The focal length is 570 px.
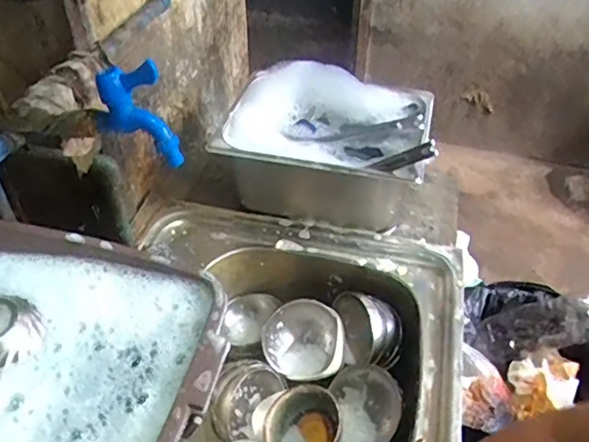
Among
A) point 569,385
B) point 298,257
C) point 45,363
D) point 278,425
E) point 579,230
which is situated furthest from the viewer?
point 579,230

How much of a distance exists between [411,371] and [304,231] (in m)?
0.267

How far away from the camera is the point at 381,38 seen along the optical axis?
77.44 inches

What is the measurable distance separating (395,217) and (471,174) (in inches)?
52.20

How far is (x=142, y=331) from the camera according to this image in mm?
556

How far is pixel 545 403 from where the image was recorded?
1.049 m

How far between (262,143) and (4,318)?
46.1cm

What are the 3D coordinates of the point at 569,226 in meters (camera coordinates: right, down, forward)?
(0.933, 0.020, 1.941)

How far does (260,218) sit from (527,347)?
2.038 ft

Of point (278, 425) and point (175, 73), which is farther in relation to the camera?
point (175, 73)

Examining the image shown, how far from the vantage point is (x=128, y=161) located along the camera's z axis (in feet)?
2.721

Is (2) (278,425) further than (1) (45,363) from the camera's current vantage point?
Yes

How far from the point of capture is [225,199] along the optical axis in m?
1.017

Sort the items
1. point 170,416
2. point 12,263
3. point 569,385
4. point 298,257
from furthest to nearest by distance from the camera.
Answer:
point 569,385 > point 298,257 > point 12,263 > point 170,416

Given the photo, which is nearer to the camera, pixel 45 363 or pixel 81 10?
pixel 45 363

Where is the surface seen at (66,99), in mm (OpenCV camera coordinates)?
(-245, -130, 612)

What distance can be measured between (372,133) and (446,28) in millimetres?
1341

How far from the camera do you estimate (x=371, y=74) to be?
2.060 meters

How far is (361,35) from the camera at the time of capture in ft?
6.553

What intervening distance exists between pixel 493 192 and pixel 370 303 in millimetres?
1401

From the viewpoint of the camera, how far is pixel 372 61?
2.034 m

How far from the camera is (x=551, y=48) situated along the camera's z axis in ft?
7.295

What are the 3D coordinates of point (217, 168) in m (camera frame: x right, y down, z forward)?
(-0.138, -0.093, 1.019)
